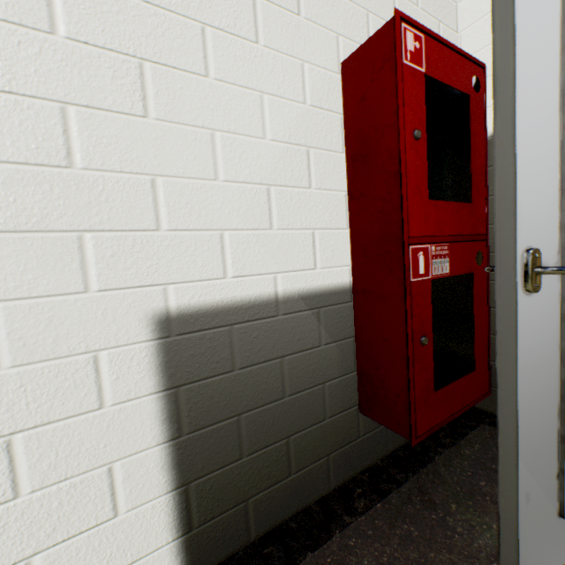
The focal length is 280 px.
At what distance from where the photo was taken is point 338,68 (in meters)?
1.23

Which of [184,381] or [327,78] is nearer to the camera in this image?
[184,381]

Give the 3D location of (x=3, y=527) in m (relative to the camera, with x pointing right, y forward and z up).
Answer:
(-0.69, 0.70, -0.61)

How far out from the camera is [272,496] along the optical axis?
112 centimetres

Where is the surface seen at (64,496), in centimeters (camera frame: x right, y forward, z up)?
(-59, 77, -58)

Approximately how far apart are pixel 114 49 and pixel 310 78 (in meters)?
0.71

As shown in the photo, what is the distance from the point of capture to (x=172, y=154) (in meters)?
0.89

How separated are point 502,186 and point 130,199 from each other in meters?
1.07

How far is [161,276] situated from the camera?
88 cm

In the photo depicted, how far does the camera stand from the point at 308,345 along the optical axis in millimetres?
1189

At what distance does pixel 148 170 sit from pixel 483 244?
4.86 ft

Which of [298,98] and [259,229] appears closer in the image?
[259,229]

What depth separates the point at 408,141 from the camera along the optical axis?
1.05 meters

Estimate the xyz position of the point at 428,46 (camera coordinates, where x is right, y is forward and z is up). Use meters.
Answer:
(0.57, 1.09, 0.91)

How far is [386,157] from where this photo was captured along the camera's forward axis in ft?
3.58

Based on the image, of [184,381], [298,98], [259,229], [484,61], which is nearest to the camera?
[184,381]

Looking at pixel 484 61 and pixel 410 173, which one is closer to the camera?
pixel 410 173

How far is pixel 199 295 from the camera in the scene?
94cm

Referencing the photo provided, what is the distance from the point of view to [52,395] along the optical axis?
0.75 metres

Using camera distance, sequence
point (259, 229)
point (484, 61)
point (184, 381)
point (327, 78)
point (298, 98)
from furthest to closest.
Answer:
1. point (484, 61)
2. point (327, 78)
3. point (298, 98)
4. point (259, 229)
5. point (184, 381)

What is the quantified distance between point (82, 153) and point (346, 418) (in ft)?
4.63

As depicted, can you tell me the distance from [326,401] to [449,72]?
58.6 inches

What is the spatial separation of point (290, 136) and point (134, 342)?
3.04ft
